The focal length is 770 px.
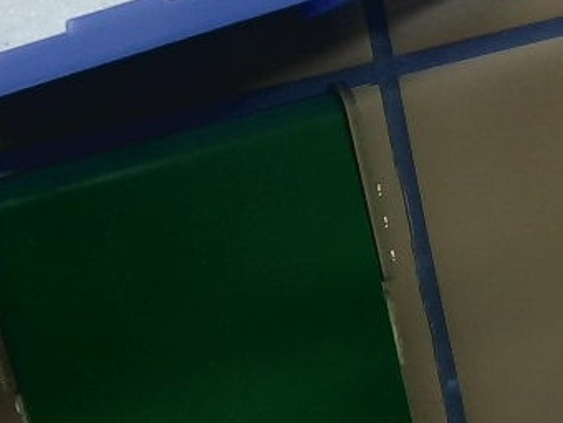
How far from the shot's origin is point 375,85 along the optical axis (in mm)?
380

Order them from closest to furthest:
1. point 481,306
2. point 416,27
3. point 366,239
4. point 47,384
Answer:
point 47,384, point 366,239, point 416,27, point 481,306

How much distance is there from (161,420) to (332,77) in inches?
7.08

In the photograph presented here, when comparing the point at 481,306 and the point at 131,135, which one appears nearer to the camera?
the point at 131,135

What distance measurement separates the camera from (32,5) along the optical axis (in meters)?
0.312

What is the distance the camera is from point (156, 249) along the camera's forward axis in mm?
295

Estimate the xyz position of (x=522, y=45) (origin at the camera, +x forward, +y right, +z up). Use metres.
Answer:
(0.395, 0.120, 0.083)

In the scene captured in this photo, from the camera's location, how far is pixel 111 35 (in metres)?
0.217

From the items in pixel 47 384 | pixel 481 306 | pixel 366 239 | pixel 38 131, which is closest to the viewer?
pixel 47 384

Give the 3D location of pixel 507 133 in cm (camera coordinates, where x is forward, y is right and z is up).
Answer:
(39.9, 11.4, 3.9)

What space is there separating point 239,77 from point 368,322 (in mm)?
131

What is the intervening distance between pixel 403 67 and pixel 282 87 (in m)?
0.061

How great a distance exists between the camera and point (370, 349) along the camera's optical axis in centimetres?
32.0

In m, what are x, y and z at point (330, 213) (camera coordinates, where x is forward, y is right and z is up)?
(0.309, 0.019, -0.001)

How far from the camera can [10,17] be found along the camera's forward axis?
31.0cm

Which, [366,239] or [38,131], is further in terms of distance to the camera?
[38,131]

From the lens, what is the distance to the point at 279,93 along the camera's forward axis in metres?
0.370

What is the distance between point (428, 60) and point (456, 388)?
0.170 meters

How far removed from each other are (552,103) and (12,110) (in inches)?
10.50

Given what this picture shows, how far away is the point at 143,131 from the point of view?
35.7cm

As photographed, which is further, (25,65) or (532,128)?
(532,128)

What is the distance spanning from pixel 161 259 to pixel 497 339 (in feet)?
0.666

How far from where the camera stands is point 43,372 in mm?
290
